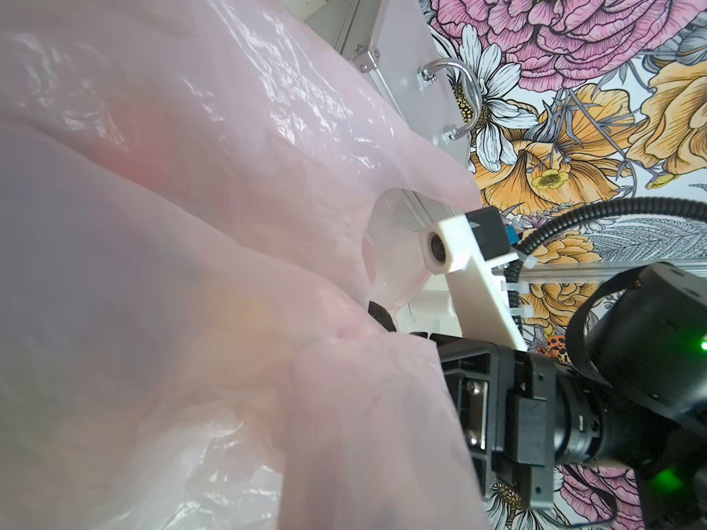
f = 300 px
Query: how much behind pixel (698, 330) is pixel (535, 47)
Round it.
Result: Approximately 32cm.
Query: Give an estimate of the distance between pixel (663, 397) and pixel (519, 365). Round it.
Result: Approximately 7cm.
Query: How far off is pixel (519, 365) from whoever took this picture? Round it.
Result: Approximately 16cm.
Query: For this image, determine the depth of pixel (663, 397). Round it.
Result: Approximately 16cm.
